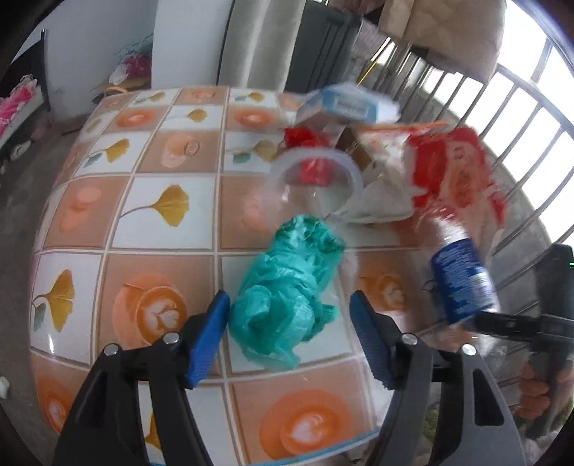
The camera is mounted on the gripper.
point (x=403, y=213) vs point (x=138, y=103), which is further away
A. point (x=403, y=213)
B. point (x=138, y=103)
B. point (x=138, y=103)
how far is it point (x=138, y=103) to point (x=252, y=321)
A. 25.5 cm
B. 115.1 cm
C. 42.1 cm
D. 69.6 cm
C. 42.1 cm
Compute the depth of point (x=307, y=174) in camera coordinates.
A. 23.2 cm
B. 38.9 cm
A. 23.2 cm
